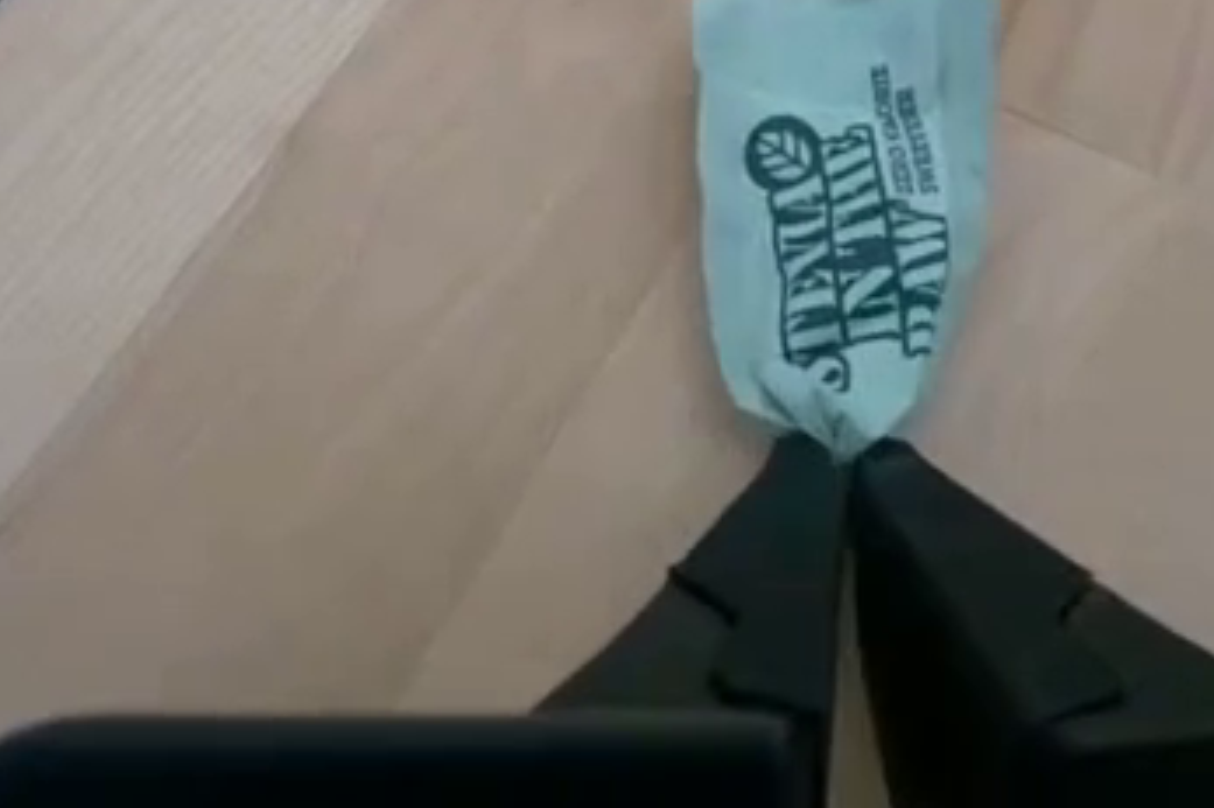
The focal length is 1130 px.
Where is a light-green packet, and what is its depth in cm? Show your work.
Position in the image: (848, 180)
Endpoints: (701, 218), (984, 218)
Apparent size = 984 - 701 = 283 px
Actual size ~ 2.9 cm
Distance = focal length * actual size / apparent size = 1130 * 2.9 / 283 = 11.6 cm
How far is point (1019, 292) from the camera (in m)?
0.120
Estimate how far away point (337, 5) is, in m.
0.137
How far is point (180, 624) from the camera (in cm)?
10.8
